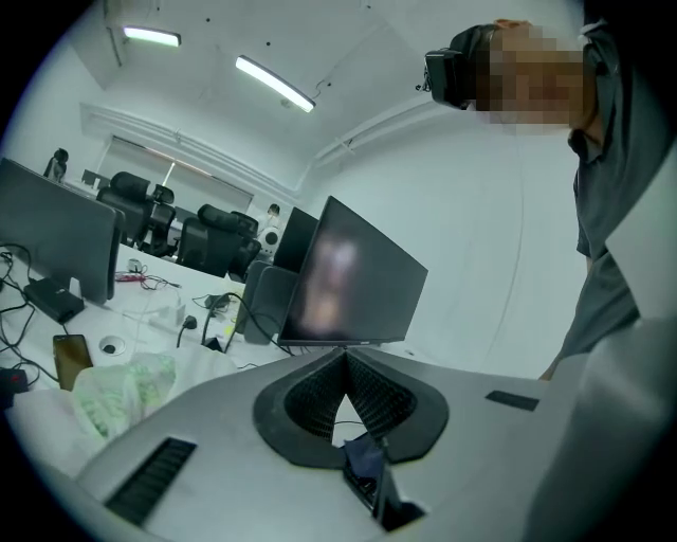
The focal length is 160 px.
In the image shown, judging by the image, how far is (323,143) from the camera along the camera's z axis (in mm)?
2476

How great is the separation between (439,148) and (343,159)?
1995mm

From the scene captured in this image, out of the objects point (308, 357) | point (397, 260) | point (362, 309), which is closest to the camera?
point (308, 357)

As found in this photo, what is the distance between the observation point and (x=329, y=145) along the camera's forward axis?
7.324 ft

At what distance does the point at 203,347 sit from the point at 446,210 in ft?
4.929

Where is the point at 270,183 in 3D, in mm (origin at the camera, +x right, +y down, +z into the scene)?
(-1228, -1532, 2490)

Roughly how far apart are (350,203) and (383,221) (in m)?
0.749

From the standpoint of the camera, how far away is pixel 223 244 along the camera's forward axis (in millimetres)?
1192

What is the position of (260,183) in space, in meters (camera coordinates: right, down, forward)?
(-1.404, -1.542, 2.467)

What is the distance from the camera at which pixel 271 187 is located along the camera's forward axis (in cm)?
254.7

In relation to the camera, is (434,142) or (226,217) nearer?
(226,217)

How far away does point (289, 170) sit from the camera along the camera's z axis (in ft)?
8.297

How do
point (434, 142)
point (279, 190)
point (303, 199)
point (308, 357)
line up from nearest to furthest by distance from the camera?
point (308, 357)
point (434, 142)
point (279, 190)
point (303, 199)

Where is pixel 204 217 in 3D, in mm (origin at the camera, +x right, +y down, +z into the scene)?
(-1109, -434, 1047)

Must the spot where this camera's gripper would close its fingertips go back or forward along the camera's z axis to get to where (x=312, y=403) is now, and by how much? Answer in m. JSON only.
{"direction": "back", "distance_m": 0.040}

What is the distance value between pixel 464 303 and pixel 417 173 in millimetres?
1334

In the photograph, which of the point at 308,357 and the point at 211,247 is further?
the point at 211,247

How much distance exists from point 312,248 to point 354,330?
0.300 meters

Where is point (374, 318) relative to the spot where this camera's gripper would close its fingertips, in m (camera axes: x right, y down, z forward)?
(0.114, 0.113, 0.426)

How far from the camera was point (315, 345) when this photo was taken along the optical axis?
1.337 ft

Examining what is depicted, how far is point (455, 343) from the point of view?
0.786 m

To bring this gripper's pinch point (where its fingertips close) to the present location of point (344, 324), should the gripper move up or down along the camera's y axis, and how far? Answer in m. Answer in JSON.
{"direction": "down", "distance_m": 0.106}

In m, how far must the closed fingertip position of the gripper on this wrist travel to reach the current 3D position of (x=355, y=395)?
0.036

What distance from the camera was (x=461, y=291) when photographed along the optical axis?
0.859 m

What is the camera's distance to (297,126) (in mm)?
2158

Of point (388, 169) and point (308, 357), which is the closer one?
point (308, 357)

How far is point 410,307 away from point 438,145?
5.762 ft
